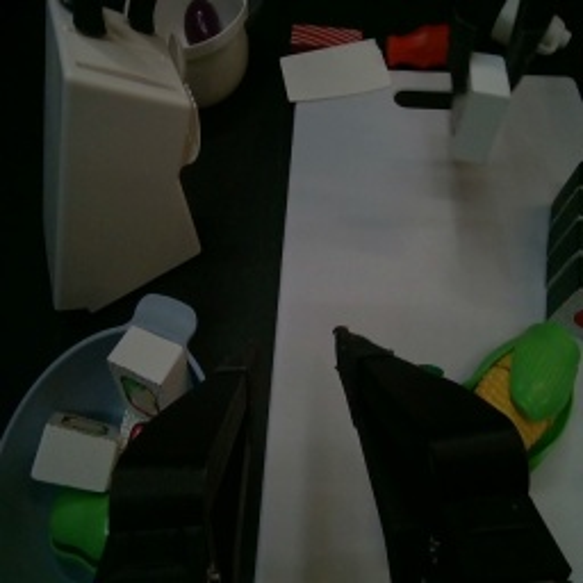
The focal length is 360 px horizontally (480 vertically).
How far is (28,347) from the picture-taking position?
0.260 meters

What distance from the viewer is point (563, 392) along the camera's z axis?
0.204 meters

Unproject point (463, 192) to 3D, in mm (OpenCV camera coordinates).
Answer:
(141, -63, 292)

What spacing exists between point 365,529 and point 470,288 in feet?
0.484

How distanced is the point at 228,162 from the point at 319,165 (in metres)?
0.080

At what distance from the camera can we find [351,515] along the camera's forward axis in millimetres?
207

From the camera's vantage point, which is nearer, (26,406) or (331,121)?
(26,406)

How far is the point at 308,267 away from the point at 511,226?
6.36 inches

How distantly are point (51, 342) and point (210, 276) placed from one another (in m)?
0.121

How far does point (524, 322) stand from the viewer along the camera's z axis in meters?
0.248

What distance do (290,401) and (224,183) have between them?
0.155 m

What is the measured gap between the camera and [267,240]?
0.927ft

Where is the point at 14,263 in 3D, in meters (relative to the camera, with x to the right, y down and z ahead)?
(-0.227, -0.019, 0.289)

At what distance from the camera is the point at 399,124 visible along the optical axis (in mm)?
324

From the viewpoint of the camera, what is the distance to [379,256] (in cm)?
27.2

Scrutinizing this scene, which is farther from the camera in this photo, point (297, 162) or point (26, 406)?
point (297, 162)

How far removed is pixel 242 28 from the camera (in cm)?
32.4

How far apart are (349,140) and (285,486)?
224 mm

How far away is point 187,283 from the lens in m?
0.271

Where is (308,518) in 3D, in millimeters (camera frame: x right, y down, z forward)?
(9, 98, 208)

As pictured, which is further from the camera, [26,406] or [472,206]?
[472,206]
